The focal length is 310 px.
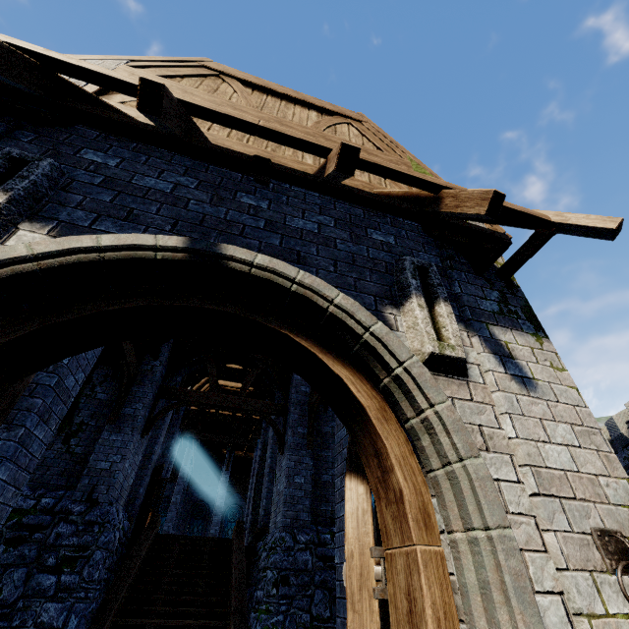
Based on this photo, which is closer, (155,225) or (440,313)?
(155,225)

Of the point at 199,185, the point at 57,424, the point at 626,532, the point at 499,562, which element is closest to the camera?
the point at 499,562

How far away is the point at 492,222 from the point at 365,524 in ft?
10.9

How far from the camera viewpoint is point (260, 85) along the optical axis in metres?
5.61

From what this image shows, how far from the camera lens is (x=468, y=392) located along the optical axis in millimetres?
2480

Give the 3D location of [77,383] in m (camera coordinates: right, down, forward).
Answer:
(-3.80, 1.11, 5.04)

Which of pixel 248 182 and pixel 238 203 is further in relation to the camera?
pixel 248 182

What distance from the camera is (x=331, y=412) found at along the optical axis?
11.4 m

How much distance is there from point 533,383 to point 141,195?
383 cm

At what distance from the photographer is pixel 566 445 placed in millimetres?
2365

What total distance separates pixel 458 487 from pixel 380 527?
0.66m

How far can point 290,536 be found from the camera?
27.5 feet

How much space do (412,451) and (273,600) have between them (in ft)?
26.1

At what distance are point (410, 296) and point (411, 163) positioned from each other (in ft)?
11.2

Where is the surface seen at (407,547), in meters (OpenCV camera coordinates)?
(0.54, 1.36, 1.83)

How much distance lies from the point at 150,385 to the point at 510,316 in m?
10.0

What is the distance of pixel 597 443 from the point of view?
97.1 inches

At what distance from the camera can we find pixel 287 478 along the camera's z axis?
30.6 feet

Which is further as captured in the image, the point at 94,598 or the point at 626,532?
the point at 94,598

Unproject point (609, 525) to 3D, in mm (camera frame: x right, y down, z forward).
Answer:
(1922, 1372, 2047)

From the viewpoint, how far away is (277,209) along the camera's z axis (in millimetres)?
3330

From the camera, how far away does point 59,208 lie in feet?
8.09

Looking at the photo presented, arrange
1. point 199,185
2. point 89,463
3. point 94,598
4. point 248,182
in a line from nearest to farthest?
point 199,185, point 248,182, point 94,598, point 89,463
